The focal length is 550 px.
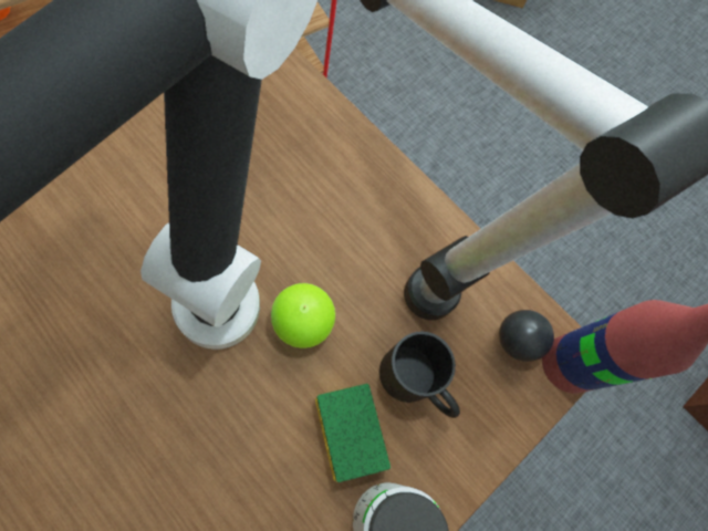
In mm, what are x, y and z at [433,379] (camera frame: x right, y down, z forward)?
(101, 148, 721)

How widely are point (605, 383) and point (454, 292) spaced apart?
20.6cm

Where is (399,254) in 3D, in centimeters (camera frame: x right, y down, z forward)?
(6.3, -1.4, 77.6)

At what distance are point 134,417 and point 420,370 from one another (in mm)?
366

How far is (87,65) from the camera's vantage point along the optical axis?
248mm

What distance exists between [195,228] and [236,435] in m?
0.33

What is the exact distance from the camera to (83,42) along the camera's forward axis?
0.25 meters

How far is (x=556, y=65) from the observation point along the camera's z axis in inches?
15.55

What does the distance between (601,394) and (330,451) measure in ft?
4.45

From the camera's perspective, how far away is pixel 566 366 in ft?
2.27

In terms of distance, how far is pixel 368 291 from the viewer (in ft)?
2.47

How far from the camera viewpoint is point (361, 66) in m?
2.02

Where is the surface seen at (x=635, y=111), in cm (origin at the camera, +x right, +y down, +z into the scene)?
(17.0, -9.3, 34.8)

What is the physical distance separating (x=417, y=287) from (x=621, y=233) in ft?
4.80

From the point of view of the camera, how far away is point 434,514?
1.850ft

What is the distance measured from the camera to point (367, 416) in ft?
2.17

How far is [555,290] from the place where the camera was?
1834 millimetres
